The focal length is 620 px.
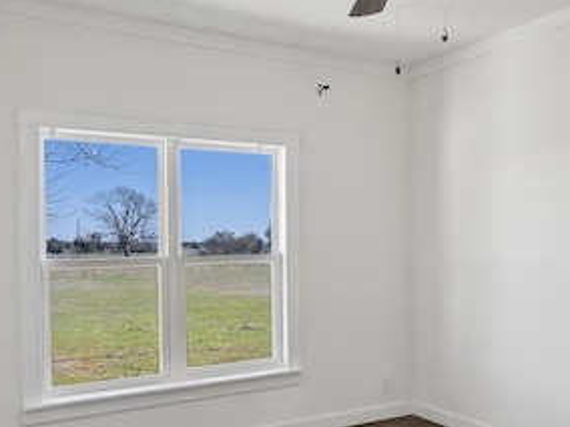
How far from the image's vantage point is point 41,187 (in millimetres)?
3741

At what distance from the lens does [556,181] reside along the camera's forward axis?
11.9 ft

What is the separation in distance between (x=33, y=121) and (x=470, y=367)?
3.21 metres

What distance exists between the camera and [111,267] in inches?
155

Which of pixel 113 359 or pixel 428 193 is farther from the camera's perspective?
pixel 428 193

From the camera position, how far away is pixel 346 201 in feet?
15.1

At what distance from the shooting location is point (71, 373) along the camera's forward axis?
382 cm

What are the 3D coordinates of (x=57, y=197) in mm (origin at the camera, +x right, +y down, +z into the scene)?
(-1333, -90, 3840)

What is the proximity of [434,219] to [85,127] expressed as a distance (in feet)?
8.20

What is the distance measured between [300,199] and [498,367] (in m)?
1.79

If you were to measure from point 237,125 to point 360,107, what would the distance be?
1010 millimetres

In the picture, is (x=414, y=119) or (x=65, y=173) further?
(x=414, y=119)

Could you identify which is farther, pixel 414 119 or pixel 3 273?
pixel 414 119

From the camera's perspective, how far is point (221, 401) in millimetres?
4098

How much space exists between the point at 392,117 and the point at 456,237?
3.57 ft

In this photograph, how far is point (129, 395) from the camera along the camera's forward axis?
382 centimetres

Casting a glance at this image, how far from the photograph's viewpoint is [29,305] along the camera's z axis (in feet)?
11.9

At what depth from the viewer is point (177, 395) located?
13.0ft

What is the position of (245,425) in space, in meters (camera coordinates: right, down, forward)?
(-0.25, 1.43, 4.16)

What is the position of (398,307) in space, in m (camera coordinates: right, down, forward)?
(0.90, 0.74, 4.76)

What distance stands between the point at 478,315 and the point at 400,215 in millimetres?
1034
